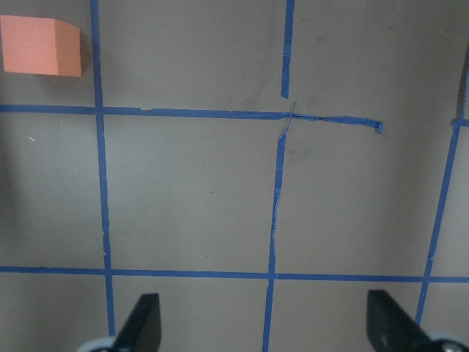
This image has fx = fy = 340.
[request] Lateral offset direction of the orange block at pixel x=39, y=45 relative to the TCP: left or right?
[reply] left
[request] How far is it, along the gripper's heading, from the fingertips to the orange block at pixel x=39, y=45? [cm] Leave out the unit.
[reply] 23.0
